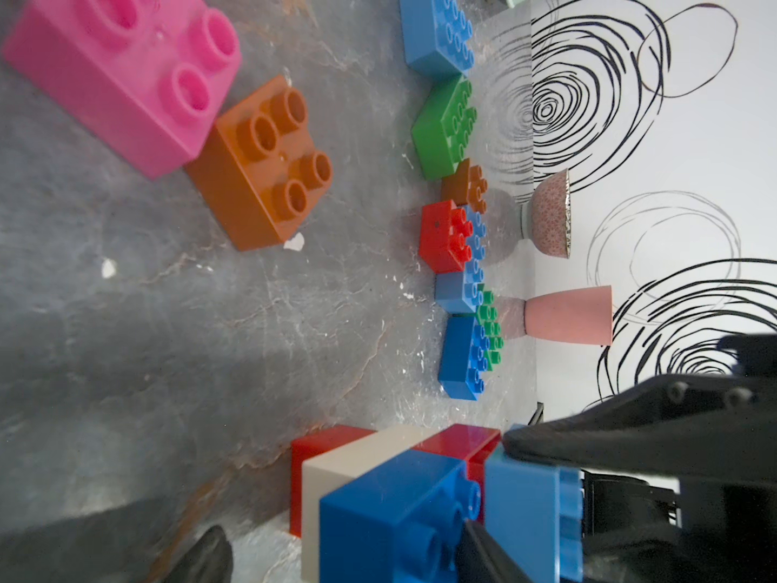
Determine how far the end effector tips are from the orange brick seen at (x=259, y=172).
90 mm
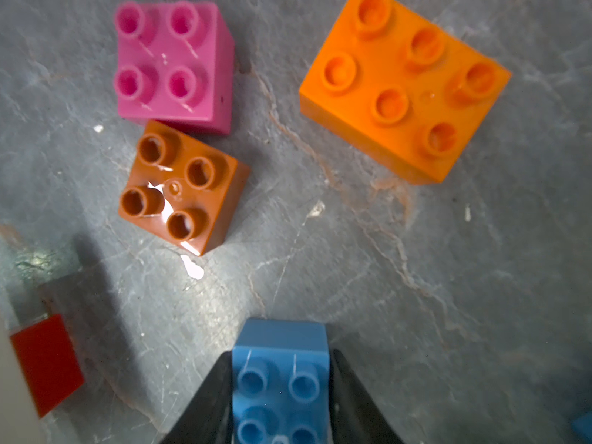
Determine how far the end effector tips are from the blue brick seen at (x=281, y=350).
19 mm
